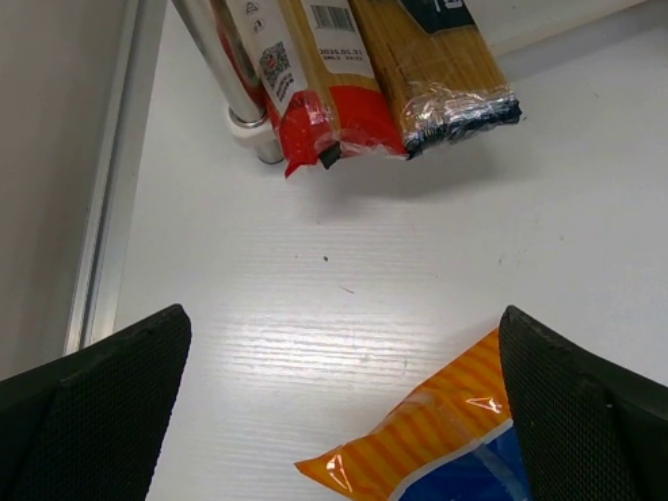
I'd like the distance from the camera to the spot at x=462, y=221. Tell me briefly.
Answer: Relative to the camera, the spot at x=462, y=221 sits at a depth of 39.6 cm.
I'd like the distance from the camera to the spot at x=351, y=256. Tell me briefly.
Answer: Relative to the camera, the spot at x=351, y=256 sits at a depth of 39.8 cm.
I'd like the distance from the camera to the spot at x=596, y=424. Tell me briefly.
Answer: Relative to the camera, the spot at x=596, y=424 sits at a depth of 8.1 cm.
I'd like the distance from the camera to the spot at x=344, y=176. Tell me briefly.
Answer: Relative to the camera, the spot at x=344, y=176 sits at a depth of 41.5 cm.
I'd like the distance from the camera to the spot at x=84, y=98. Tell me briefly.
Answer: Relative to the camera, the spot at x=84, y=98 sits at a depth of 47.4 cm.
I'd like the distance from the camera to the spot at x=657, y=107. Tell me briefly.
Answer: Relative to the camera, the spot at x=657, y=107 sits at a depth of 40.6 cm.
